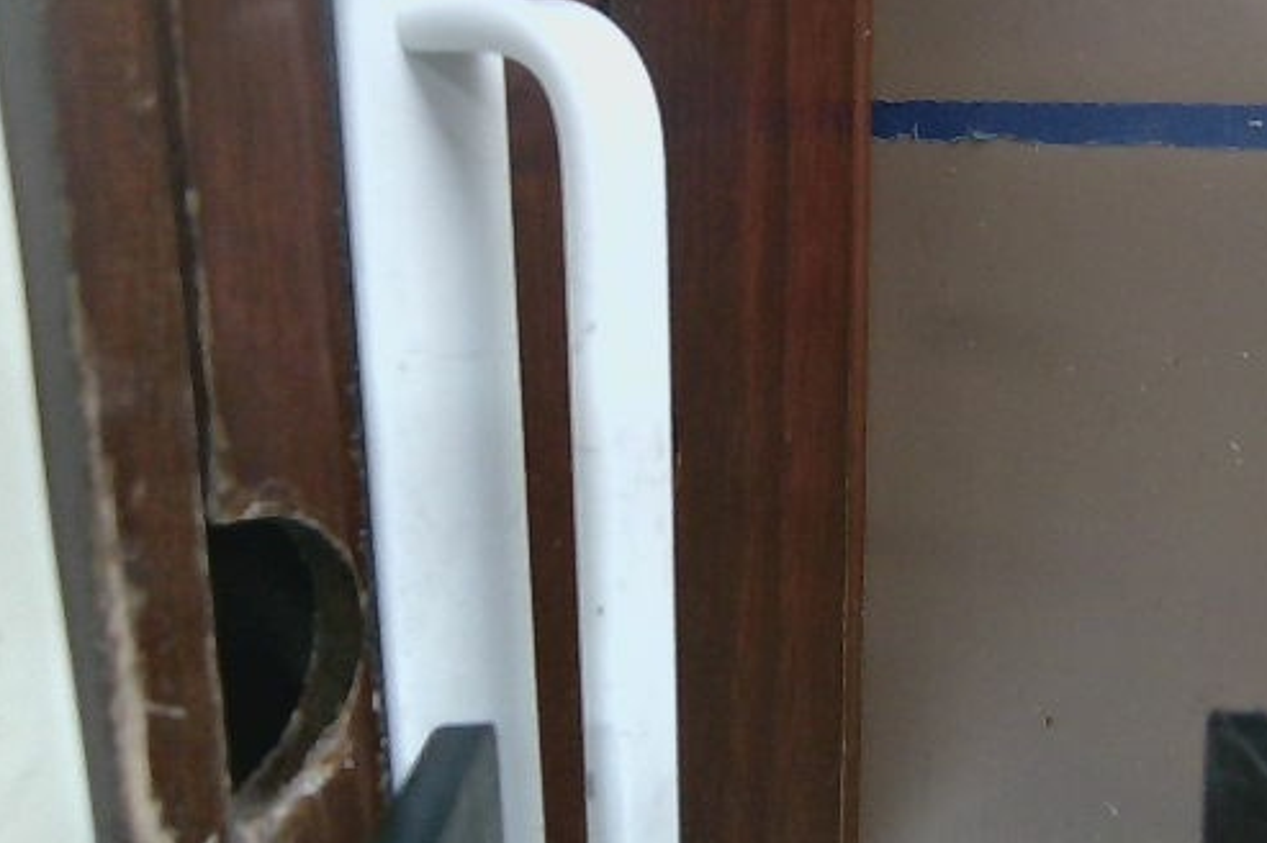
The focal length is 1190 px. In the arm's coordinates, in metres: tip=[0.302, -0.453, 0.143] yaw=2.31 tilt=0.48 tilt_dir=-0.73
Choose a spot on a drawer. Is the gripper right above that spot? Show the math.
Drawer: at (723, 206)
Spot straight below the gripper: (1088, 470)
Error right in the picture ≈ -0.053 m
Error up in the picture ≈ 0.067 m
Picture right, in the arm's axes = (cos(yaw), sin(yaw)) = (cos(2.31), sin(2.31)) = (-0.674, 0.739)
Picture up, in the arm's axes = (-sin(yaw), cos(yaw)) = (-0.739, -0.674)
Move = error right · picture right + error up · picture up = -0.053 · (-0.674, 0.739) + 0.067 · (-0.739, -0.674) = (-0.014, -0.084) m
Target = tip + move = (0.302, -0.453) + (-0.014, -0.084) = (0.288, -0.537) m
Length of the move = √((-0.014)² + (-0.084)²) = 0.085 m
Lined up (within 0.02 m)? 0.085 ≥ 0.02, so no
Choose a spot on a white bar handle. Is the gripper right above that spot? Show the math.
White bar handle: at (610, 463)
Spot straight below the gripper: (1088, 470)
Error right in the picture ≈ -0.022 m
Error up in the picture ≈ 0.041 m
Picture right, in the arm's axes = (cos(yaw), sin(yaw)) = (cos(2.31), sin(2.31)) = (-0.674, 0.739)
Picture up, in the arm's axes = (-sin(yaw), cos(yaw)) = (-0.739, -0.674)
Move = error right · picture right + error up · picture up = -0.022 · (-0.674, 0.739) + 0.041 · (-0.739, -0.674) = (-0.015, -0.044) m
Target = tip + move = (0.302, -0.453) + (-0.015, -0.044) = (0.287, -0.497) m
Length of the move = √((-0.015)² + (-0.044)²) = 0.046 m
Lined up (within 0.02 m)? 0.046 ≥ 0.02, so no
